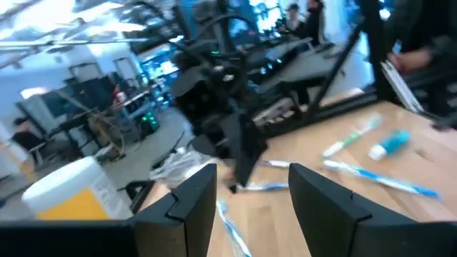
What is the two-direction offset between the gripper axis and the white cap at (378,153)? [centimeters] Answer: 27.0 to the right, 13.2 down
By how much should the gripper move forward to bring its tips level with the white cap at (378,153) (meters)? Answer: 0.298
